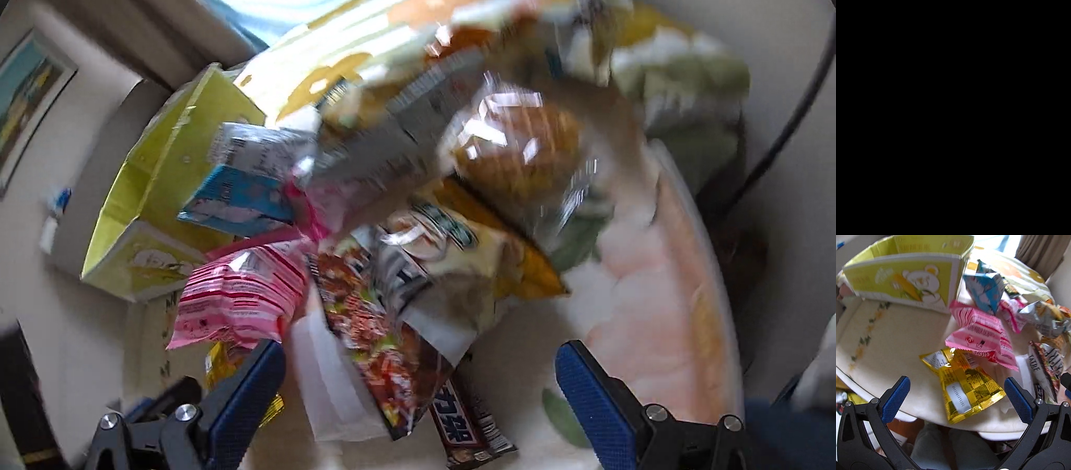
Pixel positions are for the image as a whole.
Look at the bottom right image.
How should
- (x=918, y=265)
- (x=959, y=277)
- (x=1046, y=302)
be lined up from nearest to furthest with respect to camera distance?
1. (x=918, y=265)
2. (x=959, y=277)
3. (x=1046, y=302)

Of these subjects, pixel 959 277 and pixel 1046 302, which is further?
pixel 1046 302

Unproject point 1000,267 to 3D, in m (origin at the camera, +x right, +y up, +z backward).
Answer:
(0.374, 0.676, -0.634)

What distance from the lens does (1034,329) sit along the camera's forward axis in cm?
23.4

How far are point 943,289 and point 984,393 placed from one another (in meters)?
0.168

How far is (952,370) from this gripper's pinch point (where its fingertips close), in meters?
0.020

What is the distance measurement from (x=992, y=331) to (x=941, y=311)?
12.2 cm

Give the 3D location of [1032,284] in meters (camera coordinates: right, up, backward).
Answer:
(0.640, 0.544, -0.611)

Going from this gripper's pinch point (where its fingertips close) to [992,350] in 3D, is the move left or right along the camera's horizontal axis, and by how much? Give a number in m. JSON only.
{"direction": "right", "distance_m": 0.046}

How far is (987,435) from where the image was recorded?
0.471 feet

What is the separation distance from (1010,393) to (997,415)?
0.099 metres

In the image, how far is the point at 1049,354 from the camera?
5.86 inches

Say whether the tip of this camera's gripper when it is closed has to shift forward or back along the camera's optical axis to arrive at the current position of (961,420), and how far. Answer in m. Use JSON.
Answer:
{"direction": "forward", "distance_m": 0.024}

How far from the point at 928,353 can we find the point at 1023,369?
0.164m

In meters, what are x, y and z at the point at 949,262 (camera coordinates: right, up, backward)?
(-0.006, 0.114, -0.107)

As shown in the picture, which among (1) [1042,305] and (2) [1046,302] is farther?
(2) [1046,302]

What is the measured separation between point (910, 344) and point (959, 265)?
0.155m

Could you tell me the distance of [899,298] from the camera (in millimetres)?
196

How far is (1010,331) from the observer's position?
0.223 metres

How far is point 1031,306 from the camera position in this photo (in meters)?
0.177

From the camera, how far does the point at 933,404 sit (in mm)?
165

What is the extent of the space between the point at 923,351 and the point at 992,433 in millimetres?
192

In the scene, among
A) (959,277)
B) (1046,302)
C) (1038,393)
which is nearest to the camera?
(959,277)

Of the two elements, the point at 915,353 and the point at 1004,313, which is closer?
the point at 915,353

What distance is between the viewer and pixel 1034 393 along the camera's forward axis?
6.38 inches

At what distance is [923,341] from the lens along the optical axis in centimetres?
20.0

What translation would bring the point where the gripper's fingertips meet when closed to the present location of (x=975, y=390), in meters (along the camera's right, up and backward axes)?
(0.024, -0.024, -0.008)
